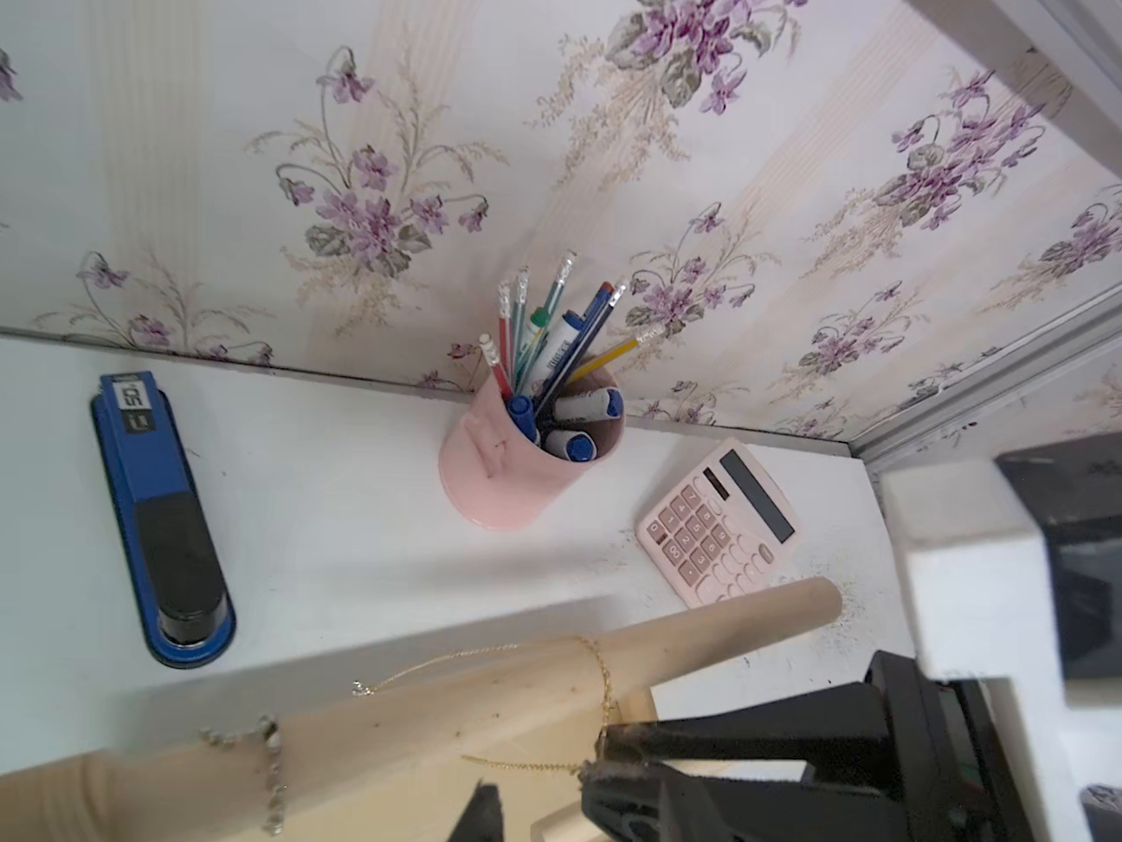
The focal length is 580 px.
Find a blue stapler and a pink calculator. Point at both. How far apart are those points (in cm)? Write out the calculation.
Blue stapler: pixel (189, 623), depth ≈ 27.8 cm
Pink calculator: pixel (719, 533), depth ≈ 53.3 cm
Gap across the image ≈ 31.0 cm
Depth gap = 53.3 - 27.8 = 25.5 cm
Straight-line distance = √(gap across the image² + depth gap²) = √(31.0² + 25.5²) = 40.1 cm
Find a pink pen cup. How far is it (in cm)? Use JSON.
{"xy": [506, 478], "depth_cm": 37.5}
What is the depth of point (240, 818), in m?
0.109
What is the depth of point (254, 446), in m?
0.374
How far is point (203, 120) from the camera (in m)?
0.275
